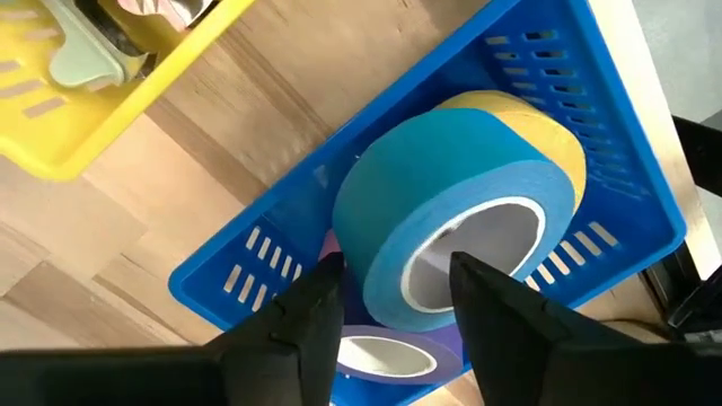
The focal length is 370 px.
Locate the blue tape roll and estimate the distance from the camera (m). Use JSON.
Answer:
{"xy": [451, 214], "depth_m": 0.090}

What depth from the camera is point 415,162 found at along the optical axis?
0.09 meters

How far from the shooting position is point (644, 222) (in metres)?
0.13

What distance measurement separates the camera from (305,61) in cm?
14.6

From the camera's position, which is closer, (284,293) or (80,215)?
(284,293)

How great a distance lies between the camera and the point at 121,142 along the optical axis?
0.501ft

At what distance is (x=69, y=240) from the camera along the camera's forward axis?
172mm

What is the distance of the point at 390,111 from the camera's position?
15.6 centimetres

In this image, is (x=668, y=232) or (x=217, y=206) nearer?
(x=668, y=232)

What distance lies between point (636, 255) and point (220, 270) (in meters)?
0.16

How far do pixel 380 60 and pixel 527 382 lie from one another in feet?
0.41

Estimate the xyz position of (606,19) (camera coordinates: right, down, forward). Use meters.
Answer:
(0.090, -0.069, 0.136)

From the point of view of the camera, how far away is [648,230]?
5.25 inches

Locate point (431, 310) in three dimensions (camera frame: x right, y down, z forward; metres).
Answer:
(0.019, 0.033, 0.111)

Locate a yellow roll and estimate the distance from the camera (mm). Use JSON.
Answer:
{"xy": [542, 135], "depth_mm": 117}

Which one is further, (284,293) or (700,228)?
(700,228)

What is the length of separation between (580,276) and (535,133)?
0.214 ft

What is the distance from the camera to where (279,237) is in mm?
175

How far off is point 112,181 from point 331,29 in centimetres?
11.7
